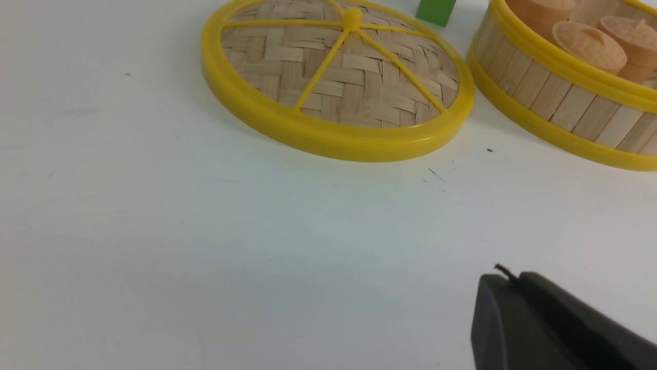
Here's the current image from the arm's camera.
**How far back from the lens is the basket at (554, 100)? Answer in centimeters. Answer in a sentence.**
The estimated depth of the basket at (554, 100) from the camera is 36.3 centimeters.

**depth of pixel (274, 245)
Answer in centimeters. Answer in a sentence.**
Relative to the camera, pixel (274, 245) sits at a depth of 25.2 centimeters.

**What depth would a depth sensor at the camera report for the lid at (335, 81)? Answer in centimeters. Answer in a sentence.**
The camera is separated from the lid at (335, 81) by 32.9 centimeters.

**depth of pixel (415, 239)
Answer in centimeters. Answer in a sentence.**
Relative to the camera, pixel (415, 239) sits at a depth of 27.6 centimeters.

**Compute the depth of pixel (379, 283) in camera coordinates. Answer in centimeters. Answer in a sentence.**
The z-distance from the camera to pixel (379, 283) is 24.9 centimeters.

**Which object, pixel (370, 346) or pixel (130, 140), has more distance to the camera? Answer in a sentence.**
Between pixel (370, 346) and pixel (130, 140), the one lying at greater depth is pixel (130, 140).

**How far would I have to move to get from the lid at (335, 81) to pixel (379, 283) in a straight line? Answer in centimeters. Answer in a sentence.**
Between the lid at (335, 81) and pixel (379, 283), the distance is 15.2 centimeters.

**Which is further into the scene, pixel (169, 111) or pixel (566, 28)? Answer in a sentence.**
Of pixel (169, 111) and pixel (566, 28), the one with the larger depth is pixel (566, 28).

